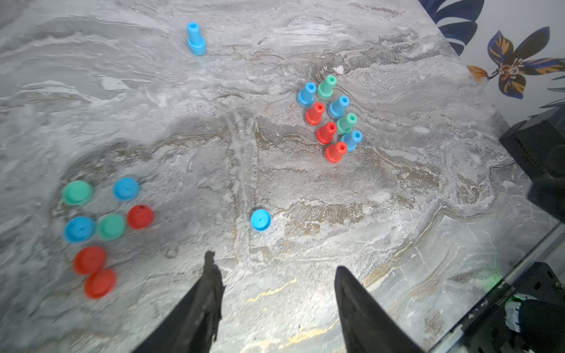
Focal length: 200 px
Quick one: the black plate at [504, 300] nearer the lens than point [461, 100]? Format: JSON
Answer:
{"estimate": true}
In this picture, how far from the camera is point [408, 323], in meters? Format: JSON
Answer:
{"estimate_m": 0.260}
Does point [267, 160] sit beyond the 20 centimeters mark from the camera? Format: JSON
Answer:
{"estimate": true}
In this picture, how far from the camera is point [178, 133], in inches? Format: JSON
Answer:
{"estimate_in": 10.7}
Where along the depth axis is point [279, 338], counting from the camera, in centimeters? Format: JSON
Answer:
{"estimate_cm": 23.1}
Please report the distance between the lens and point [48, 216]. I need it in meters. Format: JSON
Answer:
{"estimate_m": 0.221}
